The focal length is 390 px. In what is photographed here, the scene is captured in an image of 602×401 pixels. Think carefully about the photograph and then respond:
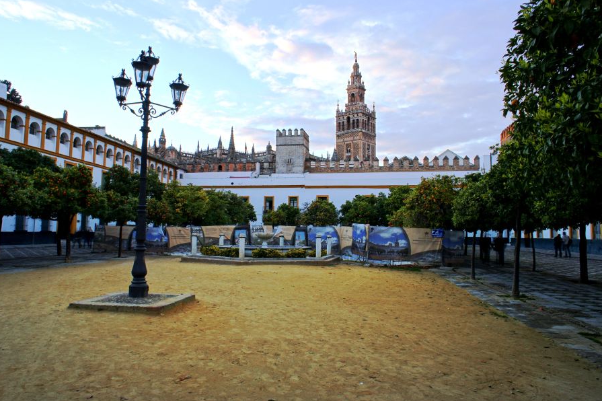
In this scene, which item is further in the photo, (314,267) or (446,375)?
(314,267)

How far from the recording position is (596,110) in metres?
3.79

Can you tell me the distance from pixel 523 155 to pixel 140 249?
24.1 feet

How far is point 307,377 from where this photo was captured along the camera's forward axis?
4.22 metres

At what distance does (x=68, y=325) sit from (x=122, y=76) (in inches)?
213

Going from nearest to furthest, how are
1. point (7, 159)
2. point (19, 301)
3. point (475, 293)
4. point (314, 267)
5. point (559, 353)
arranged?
1. point (559, 353)
2. point (19, 301)
3. point (475, 293)
4. point (314, 267)
5. point (7, 159)

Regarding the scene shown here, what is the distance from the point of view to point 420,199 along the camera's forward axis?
777 inches

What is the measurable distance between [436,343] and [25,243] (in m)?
29.2

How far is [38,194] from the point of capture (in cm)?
1394

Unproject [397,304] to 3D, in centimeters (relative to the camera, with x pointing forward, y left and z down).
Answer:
(878, -215, 233)

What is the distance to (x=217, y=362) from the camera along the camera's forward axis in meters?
4.58

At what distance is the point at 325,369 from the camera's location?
4497mm

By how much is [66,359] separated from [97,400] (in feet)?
4.35

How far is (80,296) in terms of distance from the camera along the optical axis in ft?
28.2

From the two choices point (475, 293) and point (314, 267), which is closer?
point (475, 293)

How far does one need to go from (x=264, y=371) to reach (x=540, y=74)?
5.34 metres

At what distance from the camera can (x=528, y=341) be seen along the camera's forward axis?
19.8 feet

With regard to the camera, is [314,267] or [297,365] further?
[314,267]

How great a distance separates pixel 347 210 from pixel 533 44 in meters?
35.6

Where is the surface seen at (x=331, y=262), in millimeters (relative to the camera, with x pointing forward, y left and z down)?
(18012, -1424, 2844)

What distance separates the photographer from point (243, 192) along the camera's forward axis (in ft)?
157

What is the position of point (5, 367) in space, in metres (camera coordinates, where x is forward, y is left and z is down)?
(4.22, 3.23, 1.83)

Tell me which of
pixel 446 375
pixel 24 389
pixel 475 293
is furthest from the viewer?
pixel 475 293
